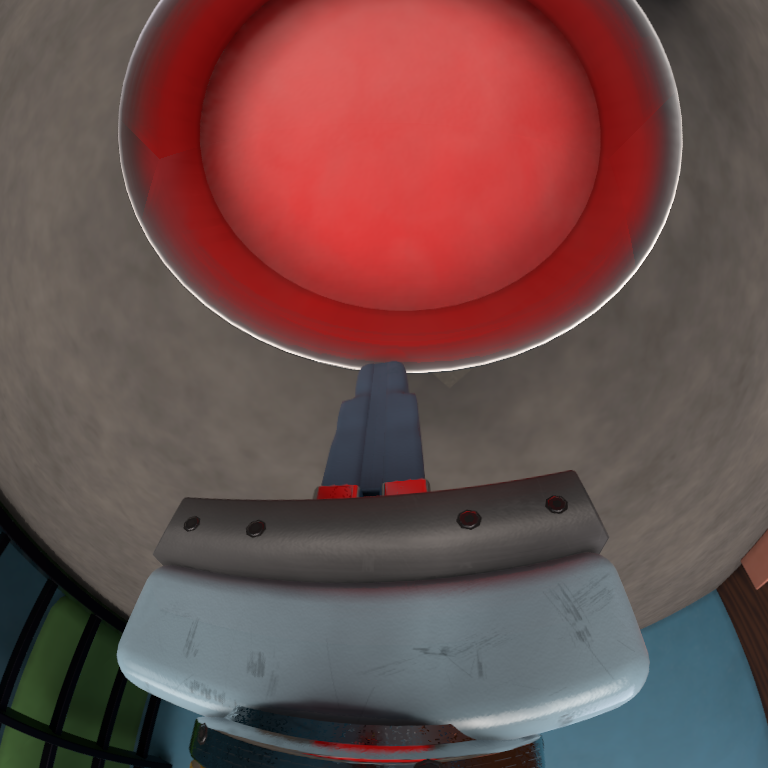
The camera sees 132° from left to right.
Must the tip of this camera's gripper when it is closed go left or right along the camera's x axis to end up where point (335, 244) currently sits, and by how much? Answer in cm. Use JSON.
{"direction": "left", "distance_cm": 3.0}

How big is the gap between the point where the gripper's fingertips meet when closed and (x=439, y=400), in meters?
0.20

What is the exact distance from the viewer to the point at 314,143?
0.509ft

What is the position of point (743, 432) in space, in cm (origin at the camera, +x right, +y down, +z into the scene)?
(71.0, 9.6, 37.4)

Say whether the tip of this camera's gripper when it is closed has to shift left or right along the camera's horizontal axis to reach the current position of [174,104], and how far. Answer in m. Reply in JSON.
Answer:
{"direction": "left", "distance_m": 0.118}

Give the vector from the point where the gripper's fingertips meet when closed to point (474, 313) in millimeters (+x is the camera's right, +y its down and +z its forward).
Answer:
(50, -42, 26)

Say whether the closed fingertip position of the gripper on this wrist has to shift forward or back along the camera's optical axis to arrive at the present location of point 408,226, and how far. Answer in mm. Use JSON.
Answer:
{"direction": "forward", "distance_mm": 26}

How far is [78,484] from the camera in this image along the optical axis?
0.46 meters

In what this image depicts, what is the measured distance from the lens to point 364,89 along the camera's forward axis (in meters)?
0.14

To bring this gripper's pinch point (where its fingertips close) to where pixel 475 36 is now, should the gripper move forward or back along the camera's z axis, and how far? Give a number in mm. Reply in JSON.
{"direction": "back", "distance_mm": 40}

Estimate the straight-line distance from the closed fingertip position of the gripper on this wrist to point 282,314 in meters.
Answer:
0.06

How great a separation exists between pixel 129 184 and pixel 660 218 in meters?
0.25

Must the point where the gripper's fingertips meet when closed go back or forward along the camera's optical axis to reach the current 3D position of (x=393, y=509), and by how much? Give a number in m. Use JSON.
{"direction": "back", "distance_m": 0.091}

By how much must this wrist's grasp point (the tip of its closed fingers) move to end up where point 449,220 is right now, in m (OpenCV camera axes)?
(0.038, -0.098, 0.023)

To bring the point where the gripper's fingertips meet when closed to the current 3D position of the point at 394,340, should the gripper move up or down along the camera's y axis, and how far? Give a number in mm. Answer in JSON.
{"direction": "up", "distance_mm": 24}

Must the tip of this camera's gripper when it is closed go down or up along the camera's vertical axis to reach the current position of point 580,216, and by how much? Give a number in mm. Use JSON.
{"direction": "up", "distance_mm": 108}

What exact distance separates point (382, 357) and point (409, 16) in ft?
0.69

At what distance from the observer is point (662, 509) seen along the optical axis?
46.6cm

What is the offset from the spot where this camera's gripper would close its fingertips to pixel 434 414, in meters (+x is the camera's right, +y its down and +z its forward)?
(0.053, 0.030, 0.195)
